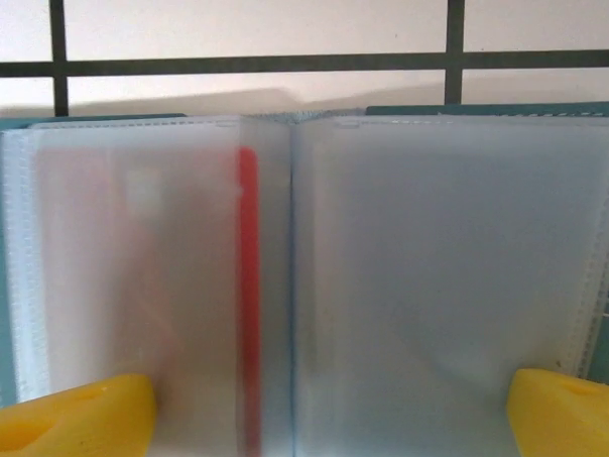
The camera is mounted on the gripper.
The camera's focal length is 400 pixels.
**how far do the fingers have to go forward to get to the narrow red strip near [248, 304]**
0.6 cm

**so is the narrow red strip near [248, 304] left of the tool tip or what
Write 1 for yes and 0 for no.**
1

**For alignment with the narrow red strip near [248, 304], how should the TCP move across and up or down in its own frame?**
1.9 cm to the left, then 2.1 cm up

